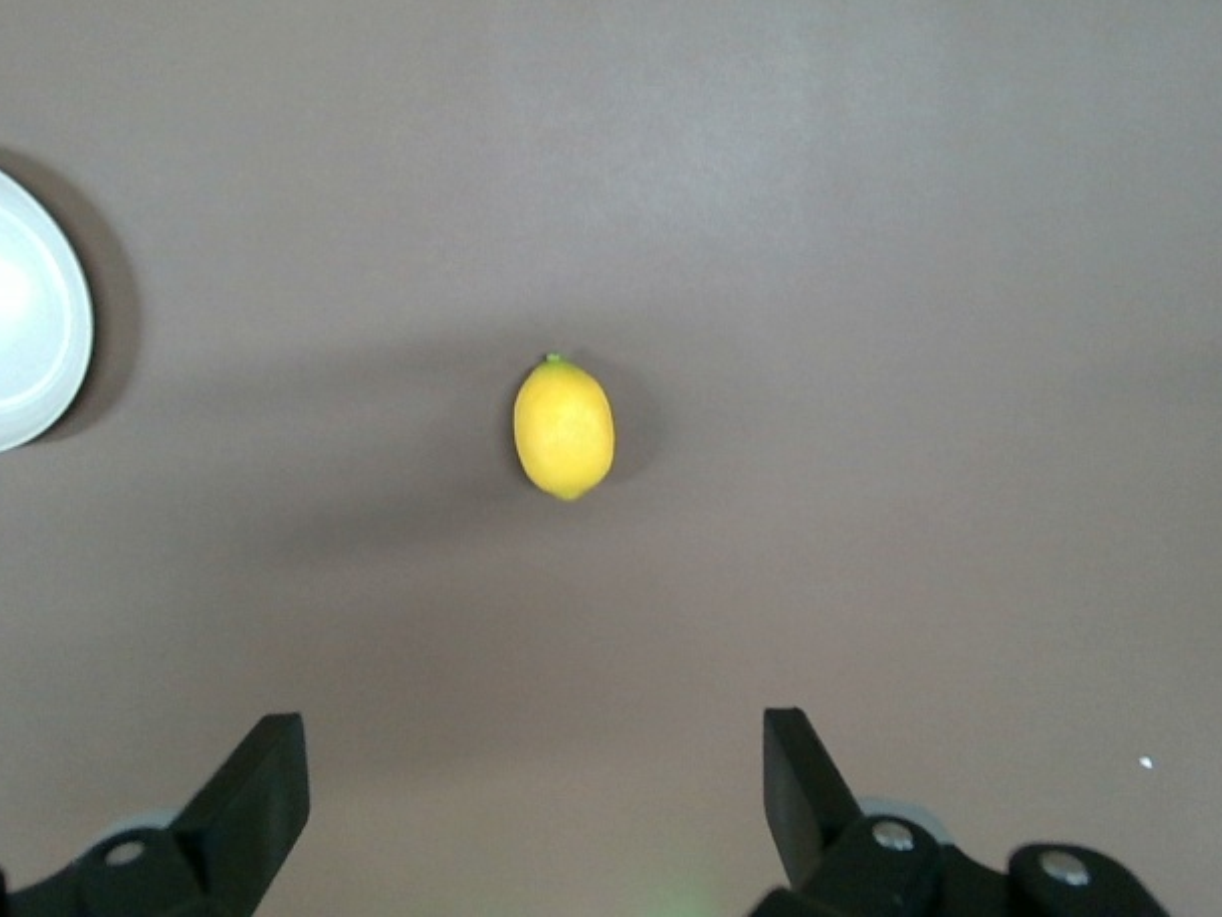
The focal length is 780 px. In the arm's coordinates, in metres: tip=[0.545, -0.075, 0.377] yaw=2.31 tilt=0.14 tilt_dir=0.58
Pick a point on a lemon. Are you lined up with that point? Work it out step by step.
Lemon: pixel (565, 429)
Where the gripper would land: (575, 405)
Error right in the image ≈ -0.006 m
Error up in the image ≈ -0.014 m
Image right, in the arm's axes = (cos(yaw), sin(yaw)) = (cos(2.31), sin(2.31)) = (-0.674, 0.739)
Image up, in the arm's axes = (-sin(yaw), cos(yaw)) = (-0.739, -0.674)
Move = error right × image right + error up × image up = -0.006 × (-0.674, 0.739) + (-0.014) × (-0.739, -0.674) = (0.014, 0.005) m
New position = tip + move = (0.545, -0.075) + (0.014, 0.005) = (0.559, -0.070) m
Distance to move = √(0.014² + 0.005²) = 0.015 m
Lined up (within 0.02 m)? 0.015 < 0.02, so yes
